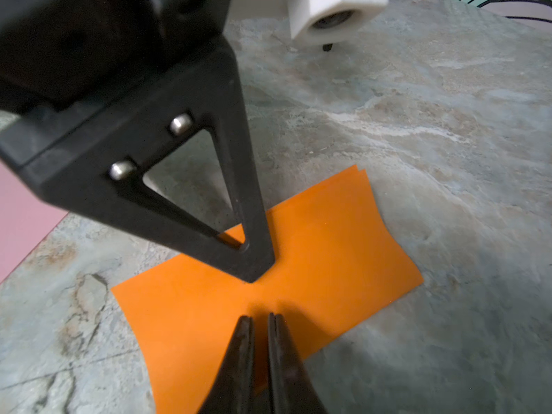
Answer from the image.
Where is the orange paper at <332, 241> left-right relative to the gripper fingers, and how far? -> right by 0.034 metres
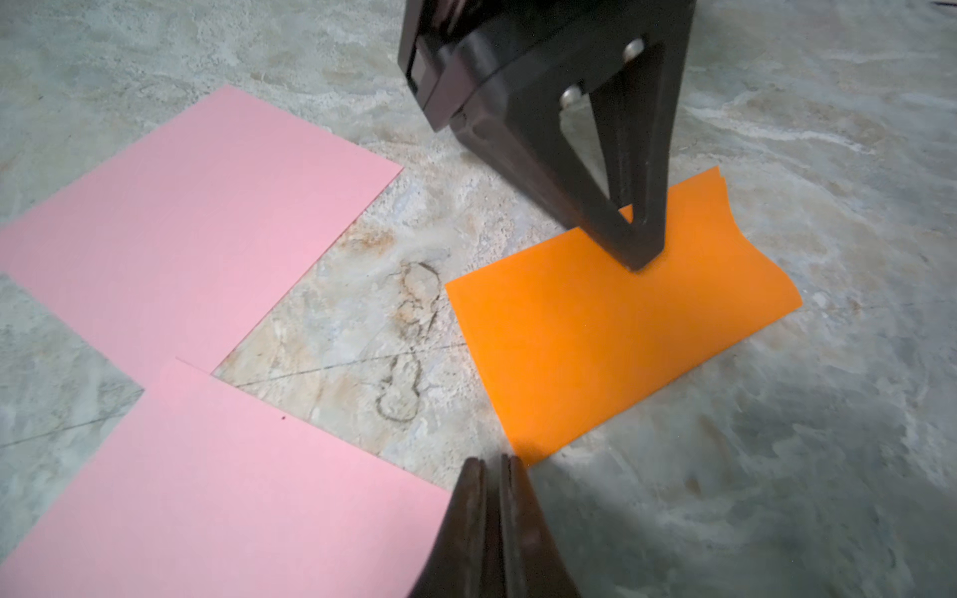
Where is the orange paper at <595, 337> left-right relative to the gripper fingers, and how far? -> right by 0.036 metres
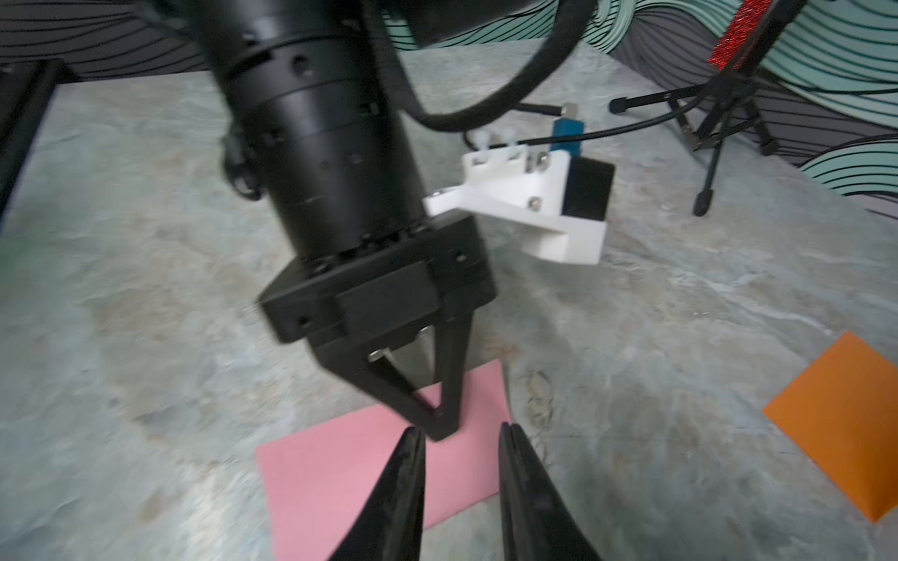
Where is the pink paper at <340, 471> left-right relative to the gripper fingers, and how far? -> left by 0.057 metres
